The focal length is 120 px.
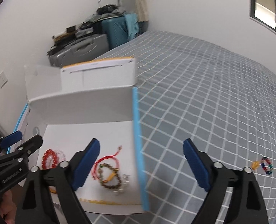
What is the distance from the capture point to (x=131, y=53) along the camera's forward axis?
716mm

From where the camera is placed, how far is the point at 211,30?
0.68 m

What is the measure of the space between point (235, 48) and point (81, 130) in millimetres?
1200

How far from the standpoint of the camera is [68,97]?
0.830 feet

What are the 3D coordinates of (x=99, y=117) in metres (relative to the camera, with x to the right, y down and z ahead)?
(-0.106, 0.015, 0.314)

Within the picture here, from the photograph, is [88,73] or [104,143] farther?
[88,73]

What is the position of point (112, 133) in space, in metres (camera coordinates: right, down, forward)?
(-0.068, 0.057, 0.309)

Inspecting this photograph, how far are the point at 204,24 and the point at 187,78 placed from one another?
71.0 centimetres

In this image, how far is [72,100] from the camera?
0.26m

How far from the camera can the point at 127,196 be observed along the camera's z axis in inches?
7.99

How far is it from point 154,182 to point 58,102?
303mm

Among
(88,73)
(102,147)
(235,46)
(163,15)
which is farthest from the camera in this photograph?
(163,15)

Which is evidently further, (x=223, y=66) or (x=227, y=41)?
(x=227, y=41)

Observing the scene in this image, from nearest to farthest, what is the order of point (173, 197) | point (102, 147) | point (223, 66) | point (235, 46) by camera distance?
point (173, 197), point (102, 147), point (223, 66), point (235, 46)

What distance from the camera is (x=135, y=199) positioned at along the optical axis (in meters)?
0.20

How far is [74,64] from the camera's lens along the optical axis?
0.44m

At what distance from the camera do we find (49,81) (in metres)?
0.35

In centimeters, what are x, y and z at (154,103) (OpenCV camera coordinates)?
(5.5, -2.8, 38.4)

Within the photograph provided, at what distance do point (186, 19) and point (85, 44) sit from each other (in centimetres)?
87.5

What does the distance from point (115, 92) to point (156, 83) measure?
0.26 m

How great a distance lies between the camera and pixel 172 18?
0.81m

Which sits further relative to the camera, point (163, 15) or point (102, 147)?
point (163, 15)

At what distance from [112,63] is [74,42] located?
19.55 inches
